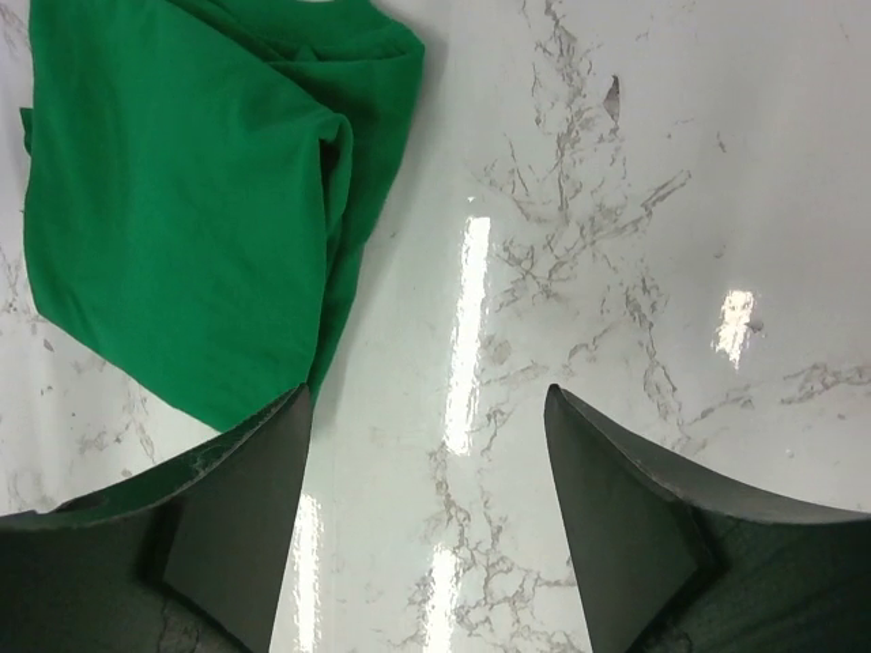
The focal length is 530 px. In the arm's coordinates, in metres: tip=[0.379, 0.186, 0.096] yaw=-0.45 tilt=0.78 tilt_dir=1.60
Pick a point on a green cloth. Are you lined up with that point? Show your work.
Green cloth: pixel (215, 142)
Going straight down, the gripper lands at: (510, 341)
Offset right in the image ≈ -0.104 m
Offset up in the image ≈ 0.081 m
Image right, in the arm's axes = (cos(yaw), sin(yaw)) = (cos(-0.45), sin(-0.45)) = (0.900, -0.435)
Image up, in the arm's axes = (-sin(yaw), cos(yaw)) = (0.435, 0.900)
Move = offset right × image right + offset up × image up = -0.104 × (0.900, -0.435) + 0.081 × (0.435, 0.900) = (-0.058, 0.118) m
New position = tip + move = (0.379, 0.186) + (-0.058, 0.118) = (0.321, 0.304) m
Length of the move = √((-0.058)² + 0.118²) = 0.131 m
Lined up (within 0.02 m)? 0.131 ≥ 0.02, so no
